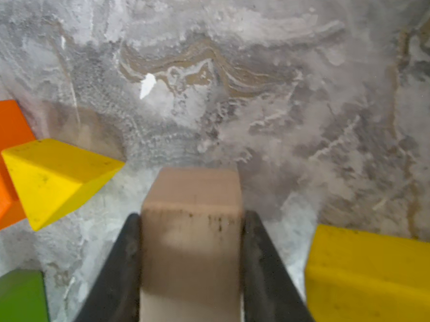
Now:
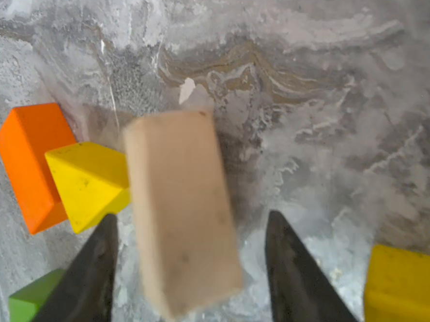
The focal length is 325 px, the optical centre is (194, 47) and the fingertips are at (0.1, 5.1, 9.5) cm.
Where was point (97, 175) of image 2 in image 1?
[57, 171]
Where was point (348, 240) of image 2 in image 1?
[295, 221]
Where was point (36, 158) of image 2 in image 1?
out of view
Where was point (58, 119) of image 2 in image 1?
[16, 116]
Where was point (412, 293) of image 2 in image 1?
[346, 264]
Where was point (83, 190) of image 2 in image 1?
[41, 187]
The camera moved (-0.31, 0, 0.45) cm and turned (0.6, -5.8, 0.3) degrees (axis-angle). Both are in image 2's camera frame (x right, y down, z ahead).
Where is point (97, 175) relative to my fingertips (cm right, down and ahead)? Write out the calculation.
Same point in image 1: (57, 171)
Lens distortion: small
Corrected for the turn = (57, 171) rotated by (-0.6, 5.8, -0.3) degrees = (94, 171)
Parallax in y = 171 − 175 = -4 px, too small to triangulate
Depth by eye ≈ 14.5 cm
Right of the camera ≈ -4.3 cm
Down from the camera ≈ 5.3 cm
From the fingertips = (right, down, depth) − fingertips = (-4.3, 5.3, 14.5) − (0.1, 5.1, 9.5) = (-4.4, 0.2, 5.0) cm
Between the fingers? no
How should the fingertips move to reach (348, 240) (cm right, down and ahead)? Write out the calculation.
Same point in image 1: (295, 221)
Lens distortion: small
Corrected for the turn = (295, 221) rotated by (-0.6, 5.8, -0.3) degrees = (334, 232)
Parallax in x = 334 − 348 = -14 px
Pixels from centre = 334 − 194 = 140 px
Depth = (focal length × move right − pixels from centre × move ahead) / parallax = (325 × (-0.31) − 140 × 0.45) / (-14) = (-100.75 − 63) / (-14) = -163.75 / (-14) = 11.7 cm
Right of the camera ≈ 5.6 cm
Down from the camera ≈ 6.5 cm
From the fingertips = (right, down, depth) − fingertips = (5.6, 6.5, 11.7) − (0.1, 5.1, 9.5) = (5.5, 1.4, 2.2) cm
Between the fingers? no
